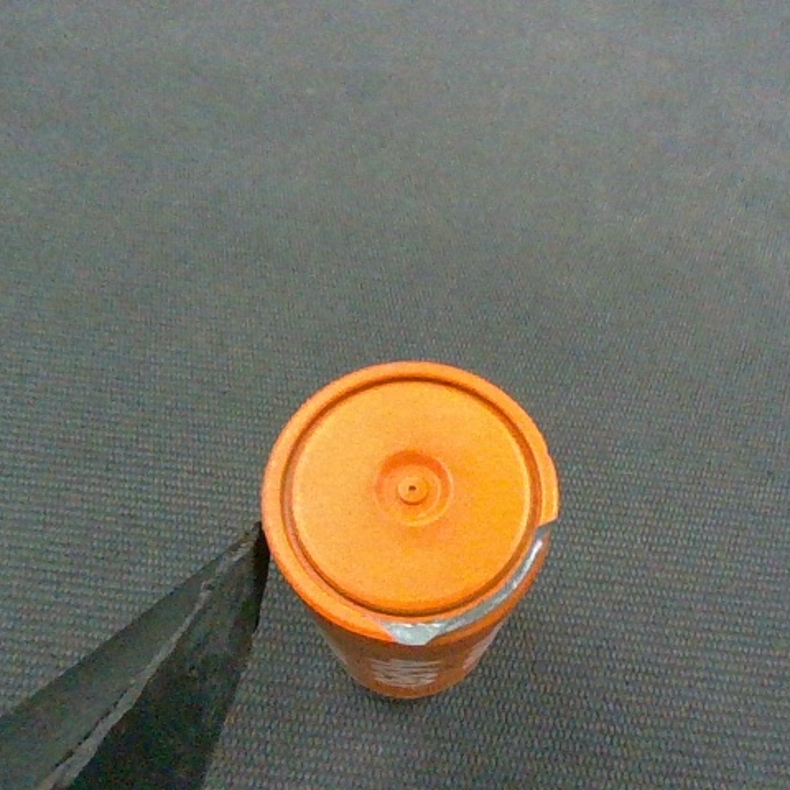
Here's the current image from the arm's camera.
The width of the orange cap at (408, 489) is 4 cm.
Along the camera's viewing axis, the orange cap at (408, 489) is 9 cm out.
